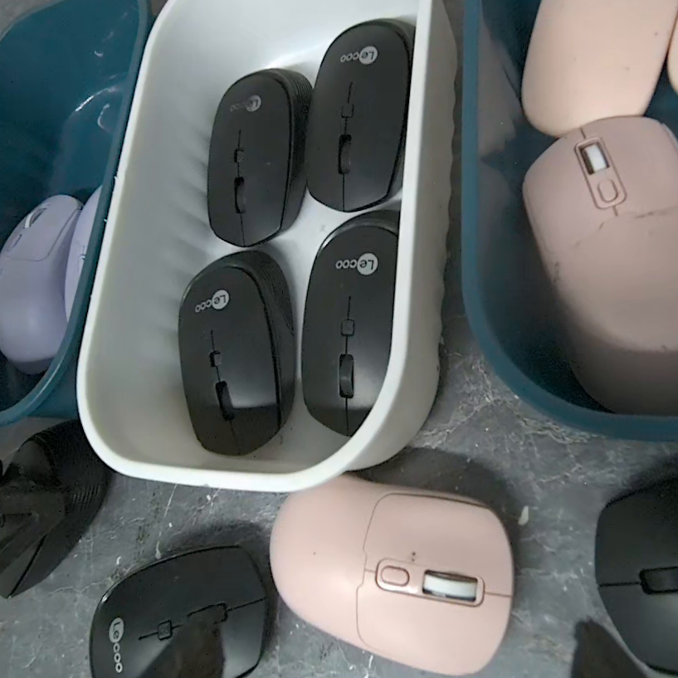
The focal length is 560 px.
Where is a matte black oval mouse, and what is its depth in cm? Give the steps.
Location: (348, 314)
Endpoints: (339, 432), (356, 217)
Span in pixels = sqrt((356 - 339)^2 + (432 - 217)^2) = 216 px
True span: about 8.8 cm
Depth = focal length * true span / span in pixels = 560 * 8.8 / 216 = 22.8 cm
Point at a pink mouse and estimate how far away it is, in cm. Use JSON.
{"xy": [387, 559], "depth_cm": 20.2}
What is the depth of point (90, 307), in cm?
25.7
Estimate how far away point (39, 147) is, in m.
0.40
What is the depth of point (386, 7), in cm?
28.4
